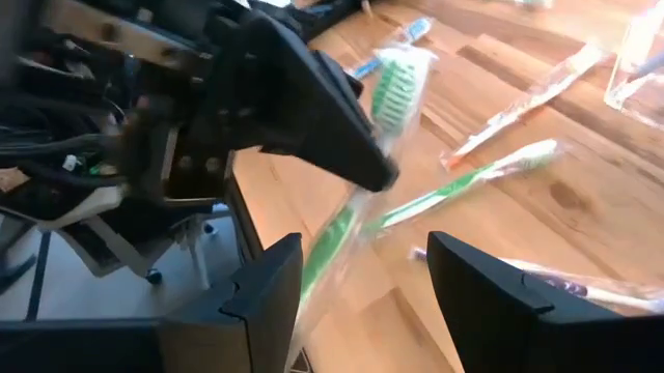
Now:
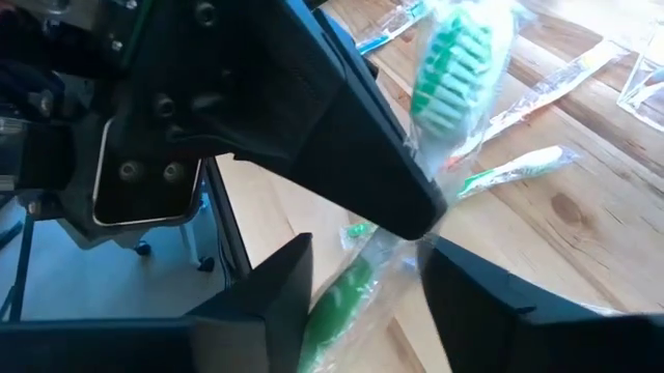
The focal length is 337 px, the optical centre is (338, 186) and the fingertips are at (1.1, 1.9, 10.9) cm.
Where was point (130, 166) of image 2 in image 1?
[185, 159]
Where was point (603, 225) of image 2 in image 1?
[599, 208]
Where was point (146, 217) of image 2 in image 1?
[197, 196]
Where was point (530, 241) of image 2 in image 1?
[532, 227]
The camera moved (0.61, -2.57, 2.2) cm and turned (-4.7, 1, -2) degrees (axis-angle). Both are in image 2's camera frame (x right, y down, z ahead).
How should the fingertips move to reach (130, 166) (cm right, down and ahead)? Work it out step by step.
Same point in image 1: (185, 159)
Lens distortion: small
Without the rotation = (185, 159) rotated by (4.7, -1, 2) degrees = (178, 125)
Shift in x = 178 − 130 = 48 px
Pixels from centre = 178 − 338 = -160 px
Depth = (focal length × move right − pixels from centre × move ahead) / shift = (337 × 0.61 − (-160) × 2.2) / 48 = (205.57 − (-352)) / 48 = 557.57 / 48 = 11.6 cm
Right of the camera = (x − centre x) × depth / focal length = (130 − 338) × 11.6 / 337 = -7.2 cm
Down from the camera = (y − centre y) × depth / focal length = (166 − 186) × 11.6 / 337 = -0.7 cm
Offset = (right, down, depth) − fingertips = (-7.2, -0.7, 11.6) − (1.1, 1.9, 10.9) = (-8.3, -2.6, 0.7) cm
If I closed now, would that point be between the fingertips? no
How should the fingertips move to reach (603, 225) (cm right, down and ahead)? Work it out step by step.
Same point in image 1: (599, 208)
Lens distortion: small
Without the rotation = (599, 208) rotated by (4.7, -1, 2) degrees = (589, 189)
Shift in y = 189 − 225 = -36 px
Pixels from centre = 189 − 186 = 3 px
Depth = (focal length × move down − pixels from centre × move ahead) / shift = (337 × (-2.57) − 3 × 2.2) / (-36) = (-866.09 − 6.6) / (-36) = -872.69 / (-36) = 24.2 cm
Right of the camera ≈ 19.2 cm
Down from the camera ≈ 2.9 cm
Offset = (right, down, depth) − fingertips = (19.2, 2.9, 24.2) − (1.1, 1.9, 10.9) = (18.1, 1.0, 13.3) cm
If I closed now, would that point be between the fingertips? no
